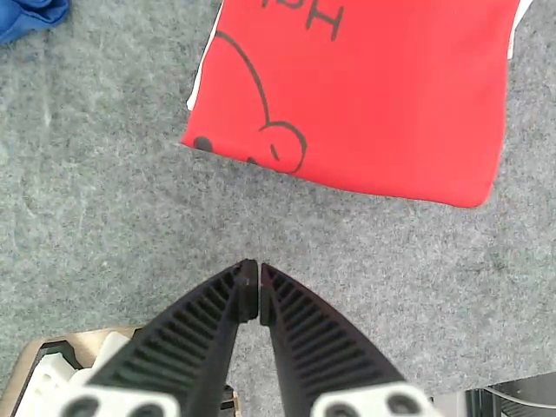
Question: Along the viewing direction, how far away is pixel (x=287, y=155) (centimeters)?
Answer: 17.8

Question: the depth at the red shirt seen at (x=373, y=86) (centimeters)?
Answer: 18.2

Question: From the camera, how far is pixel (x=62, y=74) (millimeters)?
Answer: 222

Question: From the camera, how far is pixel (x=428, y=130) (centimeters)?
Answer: 18.2

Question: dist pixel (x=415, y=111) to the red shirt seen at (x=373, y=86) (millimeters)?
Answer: 23

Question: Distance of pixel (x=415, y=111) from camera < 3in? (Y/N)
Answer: N

